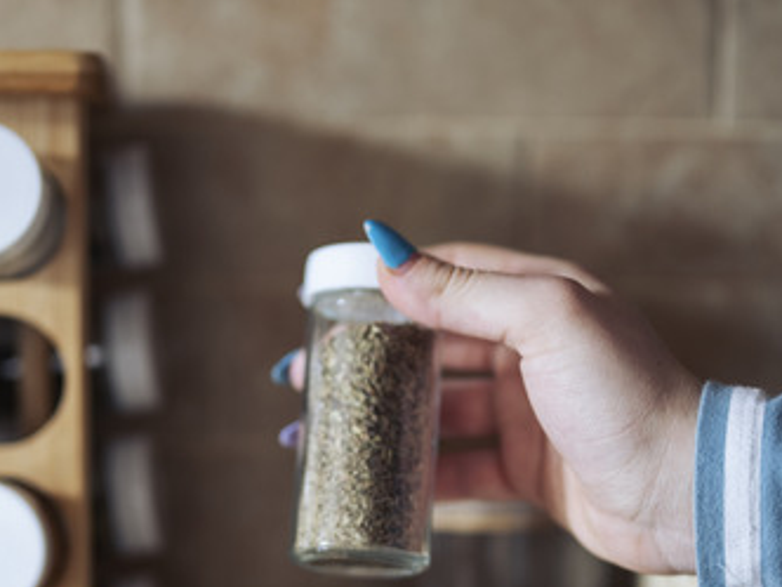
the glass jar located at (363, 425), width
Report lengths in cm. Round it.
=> ~4 cm
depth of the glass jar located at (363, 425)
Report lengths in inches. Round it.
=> ~16 in
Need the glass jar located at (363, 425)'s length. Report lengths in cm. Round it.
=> ~9 cm
